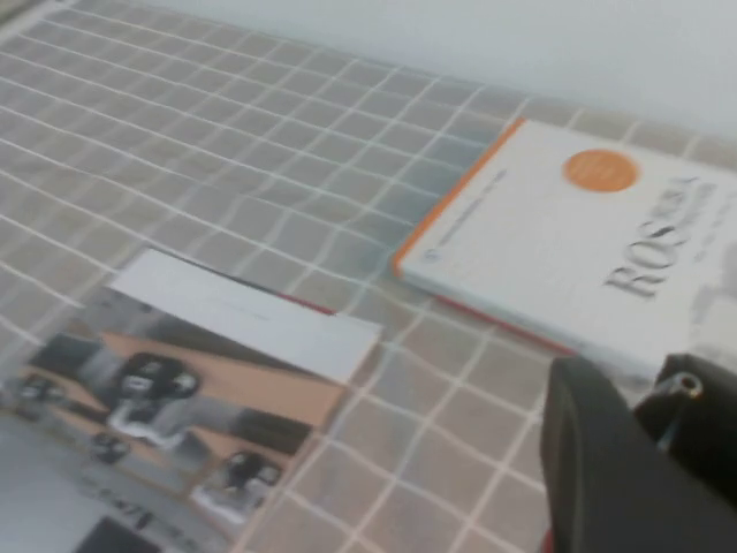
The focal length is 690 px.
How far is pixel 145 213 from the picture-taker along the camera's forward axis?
589 millimetres

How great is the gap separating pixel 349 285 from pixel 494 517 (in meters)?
0.198

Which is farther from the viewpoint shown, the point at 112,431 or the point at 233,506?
the point at 112,431

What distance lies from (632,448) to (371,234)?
461 mm

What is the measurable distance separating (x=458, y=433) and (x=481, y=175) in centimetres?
21.3

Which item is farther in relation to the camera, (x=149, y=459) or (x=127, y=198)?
(x=127, y=198)

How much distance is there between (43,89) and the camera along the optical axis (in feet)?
2.507

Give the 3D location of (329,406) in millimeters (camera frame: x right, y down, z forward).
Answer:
(-18, 74, 424)

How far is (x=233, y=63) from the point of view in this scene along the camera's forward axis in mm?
762

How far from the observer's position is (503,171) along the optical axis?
530 mm

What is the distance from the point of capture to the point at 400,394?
42.8 cm

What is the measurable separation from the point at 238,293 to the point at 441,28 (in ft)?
1.125

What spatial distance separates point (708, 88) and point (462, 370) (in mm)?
325

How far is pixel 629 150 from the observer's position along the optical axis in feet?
1.740

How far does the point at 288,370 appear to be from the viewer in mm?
448

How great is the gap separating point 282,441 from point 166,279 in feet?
0.590

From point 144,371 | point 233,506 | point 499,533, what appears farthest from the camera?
point 144,371

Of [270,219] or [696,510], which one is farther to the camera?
[270,219]

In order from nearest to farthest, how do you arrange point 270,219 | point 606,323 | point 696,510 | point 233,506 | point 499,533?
point 696,510
point 499,533
point 233,506
point 606,323
point 270,219

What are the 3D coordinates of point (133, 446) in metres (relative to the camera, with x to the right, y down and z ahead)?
(-0.137, 0.098, 0.424)

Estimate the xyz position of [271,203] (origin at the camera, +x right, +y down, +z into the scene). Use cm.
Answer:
(-7.3, -6.8, 58.2)

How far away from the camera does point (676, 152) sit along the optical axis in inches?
22.34

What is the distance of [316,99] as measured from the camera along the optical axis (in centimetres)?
69.4
